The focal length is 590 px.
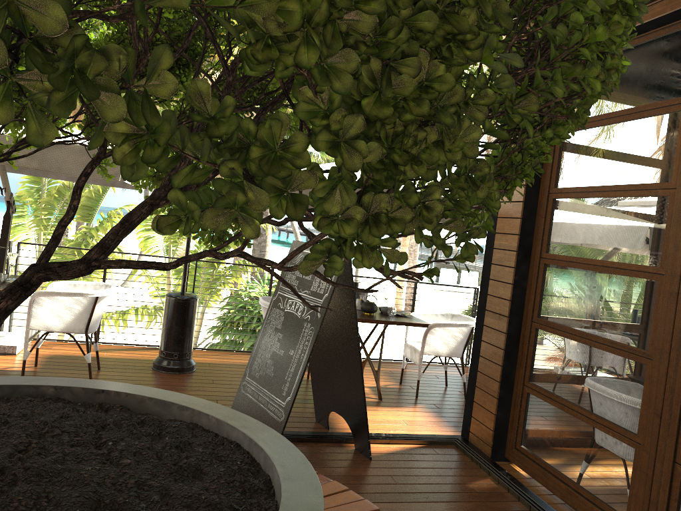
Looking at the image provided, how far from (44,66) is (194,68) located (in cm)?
227

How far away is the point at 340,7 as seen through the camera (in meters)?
0.38

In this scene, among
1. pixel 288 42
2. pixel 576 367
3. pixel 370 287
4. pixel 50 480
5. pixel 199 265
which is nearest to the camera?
pixel 288 42

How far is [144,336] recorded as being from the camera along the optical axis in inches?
627

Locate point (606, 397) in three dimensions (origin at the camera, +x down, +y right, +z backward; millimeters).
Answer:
(878, 1526, -3378)

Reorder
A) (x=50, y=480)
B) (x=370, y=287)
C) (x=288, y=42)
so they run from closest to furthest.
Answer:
(x=288, y=42), (x=370, y=287), (x=50, y=480)

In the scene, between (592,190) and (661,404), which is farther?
(592,190)

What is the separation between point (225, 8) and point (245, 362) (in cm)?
607

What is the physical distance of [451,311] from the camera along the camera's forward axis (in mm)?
30869

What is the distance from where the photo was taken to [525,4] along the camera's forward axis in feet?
3.00

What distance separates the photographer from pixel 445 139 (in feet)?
1.85

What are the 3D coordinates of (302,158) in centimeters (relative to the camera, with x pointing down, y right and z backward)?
(-6, -3, -44)

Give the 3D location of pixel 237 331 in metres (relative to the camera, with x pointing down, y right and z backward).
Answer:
(1.65, -1.97, -11.23)

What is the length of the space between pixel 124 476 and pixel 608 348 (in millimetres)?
2824

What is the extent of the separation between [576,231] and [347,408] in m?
1.95

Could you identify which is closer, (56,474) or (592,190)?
(56,474)

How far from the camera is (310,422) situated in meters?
4.56

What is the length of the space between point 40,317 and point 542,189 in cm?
398

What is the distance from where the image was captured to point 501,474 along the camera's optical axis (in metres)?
3.92

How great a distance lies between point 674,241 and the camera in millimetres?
3016

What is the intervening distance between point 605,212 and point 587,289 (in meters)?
0.48

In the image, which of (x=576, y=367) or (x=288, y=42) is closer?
(x=288, y=42)

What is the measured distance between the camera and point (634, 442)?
10.3 feet
